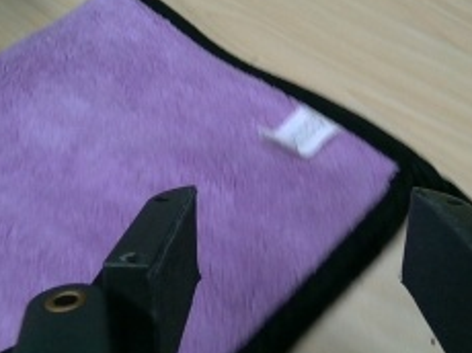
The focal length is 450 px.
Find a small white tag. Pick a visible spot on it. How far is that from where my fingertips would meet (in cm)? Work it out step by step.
Where the fingertips would meet: at (293, 212), depth ≈ 11.2 cm
Small white tag: at (298, 132), depth ≈ 18.7 cm
Forward = object depth - fingertip depth = 18.7 - 11.2 = 7.5 cm
Right of the fingertips ≈ 0.8 cm
Down from the fingertips ≈ -2.9 cm
Straight-line distance = √(forward² + right² + down²) = √(7.5² + 0.8² + (-2.9)²) = 8.1 cm
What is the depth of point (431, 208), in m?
0.090
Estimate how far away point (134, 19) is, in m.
0.230
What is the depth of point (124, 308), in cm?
7.2
